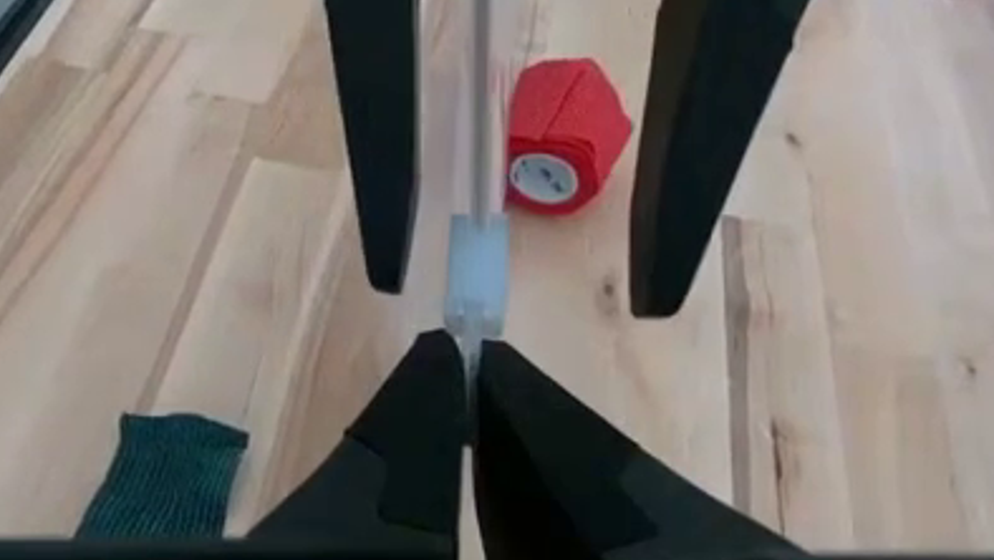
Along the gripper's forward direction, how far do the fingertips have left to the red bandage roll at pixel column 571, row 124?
about 23.7 cm

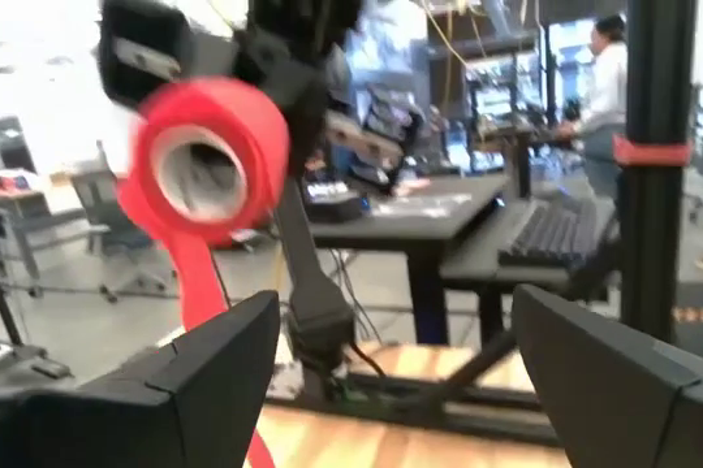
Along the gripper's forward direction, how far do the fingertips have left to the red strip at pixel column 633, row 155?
about 24.8 cm

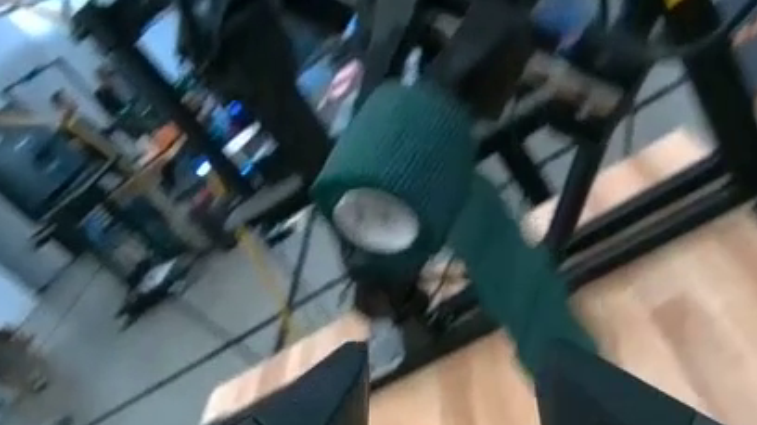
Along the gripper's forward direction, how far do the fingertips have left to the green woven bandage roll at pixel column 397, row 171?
about 10.1 cm

